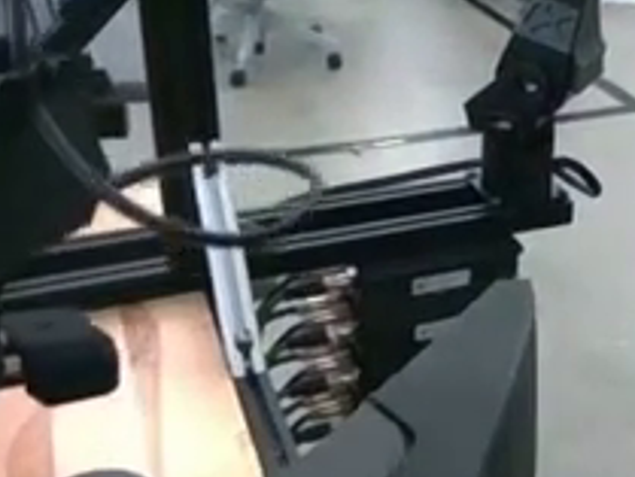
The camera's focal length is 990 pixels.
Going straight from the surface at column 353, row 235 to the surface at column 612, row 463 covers 118.5 cm.
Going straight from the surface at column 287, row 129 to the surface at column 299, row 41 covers 90.6 cm.
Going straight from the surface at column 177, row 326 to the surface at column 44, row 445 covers 11.9 cm.
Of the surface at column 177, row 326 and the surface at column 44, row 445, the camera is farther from the surface at column 177, row 326.
